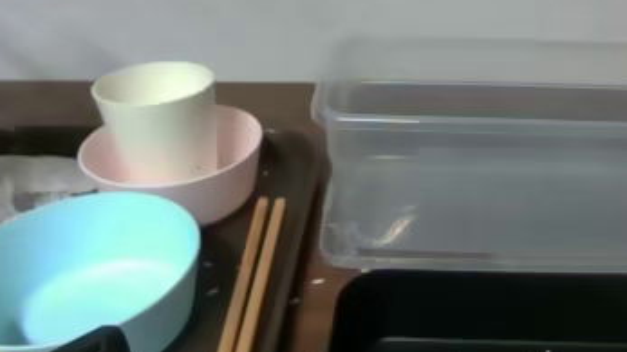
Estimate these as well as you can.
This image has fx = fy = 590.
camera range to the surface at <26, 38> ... 65.0cm
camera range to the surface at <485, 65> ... 59.5cm
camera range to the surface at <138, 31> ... 62.9cm
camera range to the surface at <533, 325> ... 29.6cm
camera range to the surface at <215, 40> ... 62.2cm
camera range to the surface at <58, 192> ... 43.3cm
